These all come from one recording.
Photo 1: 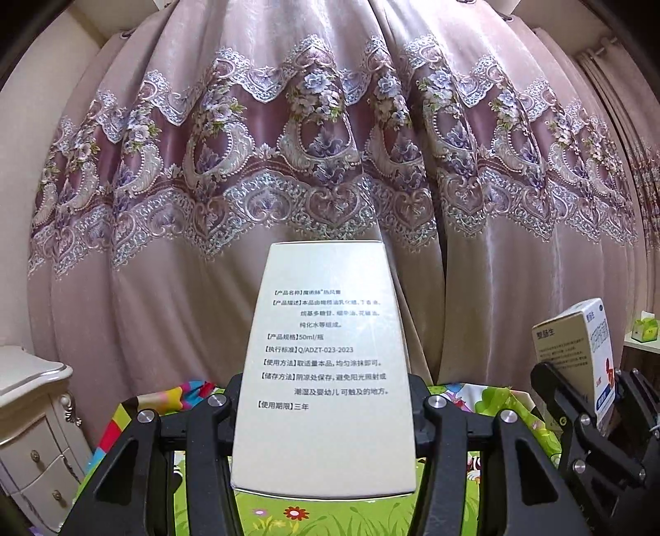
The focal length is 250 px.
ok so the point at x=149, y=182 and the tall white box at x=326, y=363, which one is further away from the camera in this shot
point at x=149, y=182
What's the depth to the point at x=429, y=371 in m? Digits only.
0.663
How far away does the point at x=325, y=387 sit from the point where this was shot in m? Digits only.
0.070
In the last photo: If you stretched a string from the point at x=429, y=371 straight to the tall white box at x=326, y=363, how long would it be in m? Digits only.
0.698
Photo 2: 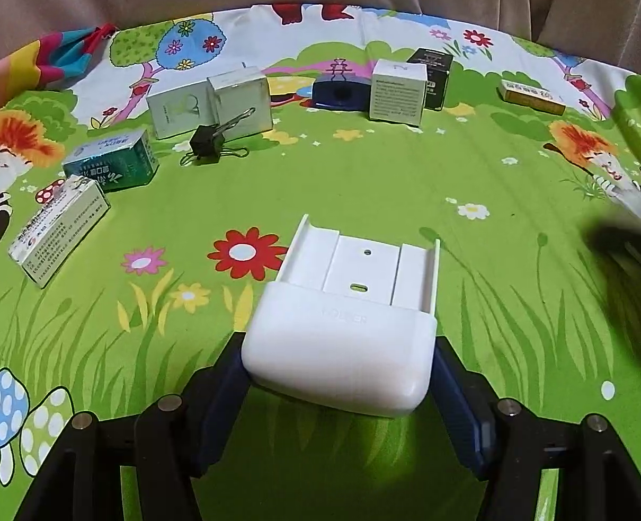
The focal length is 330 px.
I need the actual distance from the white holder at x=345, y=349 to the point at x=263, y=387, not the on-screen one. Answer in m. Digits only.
0.036
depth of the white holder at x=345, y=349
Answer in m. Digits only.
0.095
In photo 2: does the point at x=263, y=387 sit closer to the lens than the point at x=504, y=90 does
Yes.
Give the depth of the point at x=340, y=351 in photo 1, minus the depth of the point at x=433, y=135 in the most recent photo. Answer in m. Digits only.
-0.147
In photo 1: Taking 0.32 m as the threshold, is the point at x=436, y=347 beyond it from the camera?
Yes.
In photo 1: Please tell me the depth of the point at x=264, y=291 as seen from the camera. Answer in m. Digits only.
0.095
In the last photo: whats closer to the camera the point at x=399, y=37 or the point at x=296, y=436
point at x=296, y=436
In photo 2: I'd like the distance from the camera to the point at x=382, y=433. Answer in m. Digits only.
0.104
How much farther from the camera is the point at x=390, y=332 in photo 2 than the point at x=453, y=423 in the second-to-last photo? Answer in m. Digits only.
0.033
